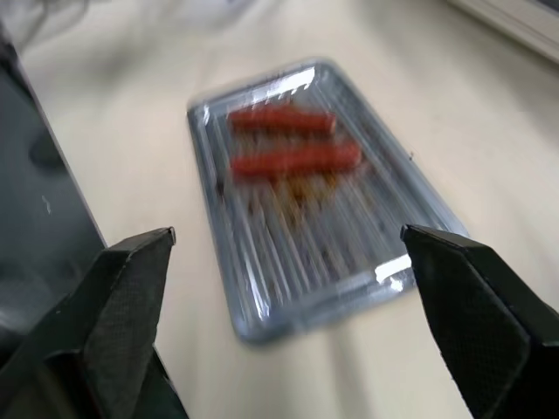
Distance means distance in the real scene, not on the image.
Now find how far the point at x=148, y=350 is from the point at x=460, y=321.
Around 0.069 m.
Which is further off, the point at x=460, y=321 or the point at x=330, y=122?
The point at x=330, y=122.
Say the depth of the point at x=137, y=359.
Around 0.072 m.
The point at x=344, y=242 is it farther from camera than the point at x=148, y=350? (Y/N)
Y.
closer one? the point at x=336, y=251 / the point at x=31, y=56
The point at x=336, y=251.
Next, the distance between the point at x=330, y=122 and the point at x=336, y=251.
Around 0.108 m.
